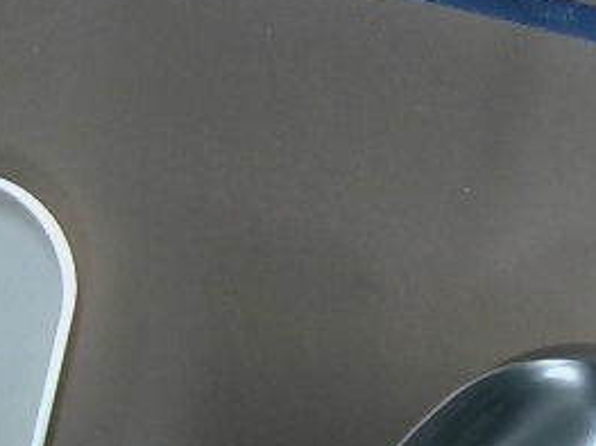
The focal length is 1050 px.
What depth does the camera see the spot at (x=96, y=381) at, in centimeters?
The spot at (x=96, y=381) sits about 34.1cm away.
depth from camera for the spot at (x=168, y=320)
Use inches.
13.2in or so.
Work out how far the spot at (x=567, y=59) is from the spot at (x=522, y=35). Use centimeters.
Estimated: 1.5cm.
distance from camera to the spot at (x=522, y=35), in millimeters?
The spot at (x=522, y=35) sits about 301mm away.
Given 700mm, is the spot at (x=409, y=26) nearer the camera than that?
yes
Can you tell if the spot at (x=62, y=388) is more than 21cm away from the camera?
yes
